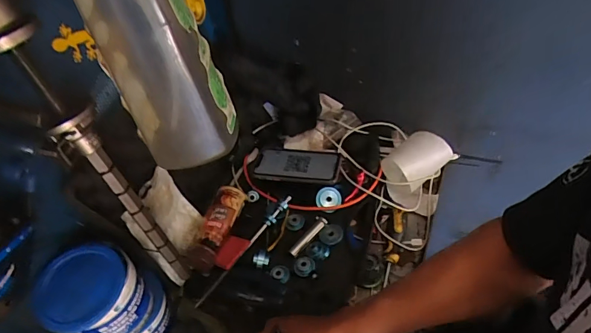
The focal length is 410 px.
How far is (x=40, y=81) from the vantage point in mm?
396

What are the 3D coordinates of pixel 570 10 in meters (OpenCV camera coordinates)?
(0.411, -0.233, 0.611)

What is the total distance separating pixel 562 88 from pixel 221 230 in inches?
24.45

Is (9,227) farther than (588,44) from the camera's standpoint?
No

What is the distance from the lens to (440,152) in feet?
2.384

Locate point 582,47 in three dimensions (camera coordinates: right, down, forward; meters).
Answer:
(0.461, -0.191, 0.656)

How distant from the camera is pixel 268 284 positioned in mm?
599

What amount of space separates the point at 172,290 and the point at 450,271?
401 millimetres

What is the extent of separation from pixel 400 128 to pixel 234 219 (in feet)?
1.181

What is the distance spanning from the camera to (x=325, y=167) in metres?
0.700

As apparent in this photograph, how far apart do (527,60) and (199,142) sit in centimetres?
62.1

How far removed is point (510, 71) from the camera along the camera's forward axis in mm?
679

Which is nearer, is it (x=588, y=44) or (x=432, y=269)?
(x=432, y=269)

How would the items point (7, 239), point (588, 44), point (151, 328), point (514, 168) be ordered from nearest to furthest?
point (7, 239)
point (151, 328)
point (588, 44)
point (514, 168)

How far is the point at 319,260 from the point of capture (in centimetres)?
61.2

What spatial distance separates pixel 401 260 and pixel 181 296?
35.1 cm

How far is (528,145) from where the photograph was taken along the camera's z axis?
2.472ft

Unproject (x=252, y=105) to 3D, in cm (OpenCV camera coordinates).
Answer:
(-8.4, -12.0, 81.1)

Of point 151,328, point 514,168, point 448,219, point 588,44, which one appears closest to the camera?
point 151,328

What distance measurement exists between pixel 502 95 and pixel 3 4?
704 mm

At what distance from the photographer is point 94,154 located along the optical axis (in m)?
0.449

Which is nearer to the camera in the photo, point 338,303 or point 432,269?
point 432,269

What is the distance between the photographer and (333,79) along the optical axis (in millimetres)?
765
